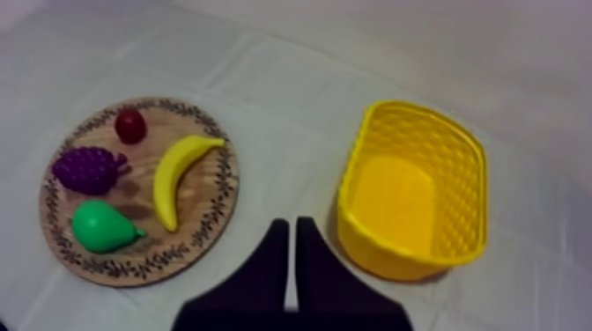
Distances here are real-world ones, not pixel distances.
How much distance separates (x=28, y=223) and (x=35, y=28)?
21.88 inches

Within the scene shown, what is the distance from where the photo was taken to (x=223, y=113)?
1.713ft

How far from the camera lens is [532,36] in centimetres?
44.7

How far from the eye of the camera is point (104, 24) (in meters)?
0.623

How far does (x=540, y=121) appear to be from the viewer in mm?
541

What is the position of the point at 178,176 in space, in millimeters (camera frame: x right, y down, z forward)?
(-168, 13, 429)

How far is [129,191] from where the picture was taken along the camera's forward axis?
425mm

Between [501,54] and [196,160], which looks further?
[501,54]

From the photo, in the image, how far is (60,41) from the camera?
0.581 m

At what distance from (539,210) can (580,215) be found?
0.436ft

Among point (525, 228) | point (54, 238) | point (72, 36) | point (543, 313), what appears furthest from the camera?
point (72, 36)

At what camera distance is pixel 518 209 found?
1.658ft

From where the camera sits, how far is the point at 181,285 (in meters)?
0.370

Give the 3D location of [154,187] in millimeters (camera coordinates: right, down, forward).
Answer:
(-189, 25, 398)

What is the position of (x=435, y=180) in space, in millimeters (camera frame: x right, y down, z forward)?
(197, 22, 496)

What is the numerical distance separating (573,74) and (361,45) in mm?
401

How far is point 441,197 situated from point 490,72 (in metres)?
0.253

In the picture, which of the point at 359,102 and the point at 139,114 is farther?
the point at 359,102

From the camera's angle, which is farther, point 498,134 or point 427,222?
point 498,134

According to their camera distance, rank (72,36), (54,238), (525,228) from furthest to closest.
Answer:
1. (72,36)
2. (525,228)
3. (54,238)

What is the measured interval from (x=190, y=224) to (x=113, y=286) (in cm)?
12.9

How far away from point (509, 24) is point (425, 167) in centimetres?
28.3

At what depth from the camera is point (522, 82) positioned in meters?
0.511
